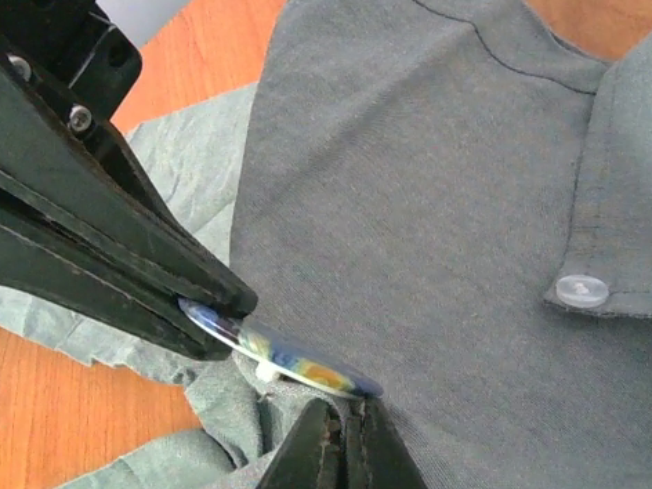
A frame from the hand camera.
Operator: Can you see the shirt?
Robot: yes
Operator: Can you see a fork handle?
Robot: no
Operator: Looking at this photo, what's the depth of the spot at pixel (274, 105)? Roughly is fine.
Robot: approximately 0.16m
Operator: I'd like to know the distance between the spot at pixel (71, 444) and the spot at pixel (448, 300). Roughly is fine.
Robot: approximately 0.23m
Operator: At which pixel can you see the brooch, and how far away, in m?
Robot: (299, 357), 0.09m
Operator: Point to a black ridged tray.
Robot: I can't answer that: there isn't a black ridged tray in the photo.
